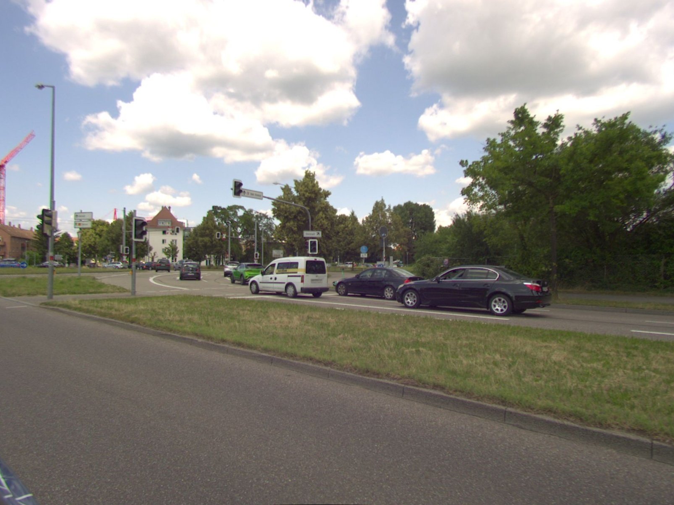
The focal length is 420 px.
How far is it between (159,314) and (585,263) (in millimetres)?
20443

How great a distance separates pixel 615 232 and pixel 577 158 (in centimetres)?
777

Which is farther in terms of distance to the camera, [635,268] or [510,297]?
[635,268]

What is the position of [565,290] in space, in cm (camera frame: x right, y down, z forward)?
(634, 102, 1190)

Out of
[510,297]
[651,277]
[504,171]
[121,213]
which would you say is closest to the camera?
[510,297]

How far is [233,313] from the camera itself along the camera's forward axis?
10367 millimetres

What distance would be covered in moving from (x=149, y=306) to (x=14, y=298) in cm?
830

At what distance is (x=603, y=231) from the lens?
20732 millimetres

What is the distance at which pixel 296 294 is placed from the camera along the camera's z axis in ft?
56.7

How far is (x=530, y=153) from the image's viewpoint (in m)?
16.9

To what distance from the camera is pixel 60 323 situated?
9.30m

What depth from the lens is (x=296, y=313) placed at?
10010 mm

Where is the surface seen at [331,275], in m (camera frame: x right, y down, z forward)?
(-0.24, 0.93, 17.66)

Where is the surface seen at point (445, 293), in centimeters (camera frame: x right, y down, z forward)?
(336, 123, 1322)

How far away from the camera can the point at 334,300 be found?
58.6 feet

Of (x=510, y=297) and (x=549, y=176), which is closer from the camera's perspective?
(x=510, y=297)

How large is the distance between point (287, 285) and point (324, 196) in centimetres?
2523

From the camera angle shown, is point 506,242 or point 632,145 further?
point 506,242

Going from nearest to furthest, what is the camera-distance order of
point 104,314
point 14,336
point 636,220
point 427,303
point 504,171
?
1. point 14,336
2. point 104,314
3. point 427,303
4. point 504,171
5. point 636,220

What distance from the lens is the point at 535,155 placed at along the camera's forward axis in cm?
1729

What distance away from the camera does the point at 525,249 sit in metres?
23.0

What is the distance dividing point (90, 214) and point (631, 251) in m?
33.9

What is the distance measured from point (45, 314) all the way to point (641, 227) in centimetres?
2517
